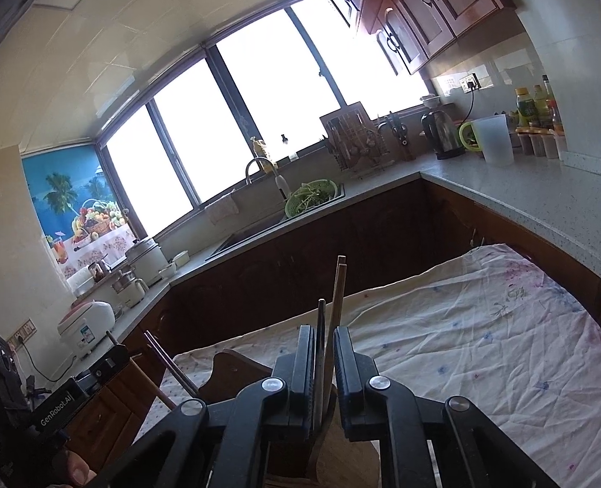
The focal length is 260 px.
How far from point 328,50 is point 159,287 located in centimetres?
190.1

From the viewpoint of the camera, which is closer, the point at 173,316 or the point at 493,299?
the point at 493,299

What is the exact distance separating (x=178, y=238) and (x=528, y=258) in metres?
2.082

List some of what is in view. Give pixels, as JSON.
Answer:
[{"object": "dark metal chopstick", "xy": [320, 356]}]

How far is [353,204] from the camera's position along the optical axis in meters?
1.102

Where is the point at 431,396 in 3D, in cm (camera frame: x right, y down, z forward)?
(14.5, 16.8, 23.1)

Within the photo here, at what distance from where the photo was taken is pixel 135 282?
4.377ft

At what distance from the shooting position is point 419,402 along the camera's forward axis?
62mm

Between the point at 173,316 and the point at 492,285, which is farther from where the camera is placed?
the point at 173,316

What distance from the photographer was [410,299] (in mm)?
394

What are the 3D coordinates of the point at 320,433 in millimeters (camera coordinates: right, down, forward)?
(11, 115, 130)

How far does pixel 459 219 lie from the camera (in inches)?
29.38

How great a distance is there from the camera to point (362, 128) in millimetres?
1321

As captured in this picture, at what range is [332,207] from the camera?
1.118 m

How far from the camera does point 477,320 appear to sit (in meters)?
0.286

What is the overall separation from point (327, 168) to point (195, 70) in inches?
53.57

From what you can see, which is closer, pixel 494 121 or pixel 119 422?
pixel 494 121

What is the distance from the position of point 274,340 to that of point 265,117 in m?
1.646
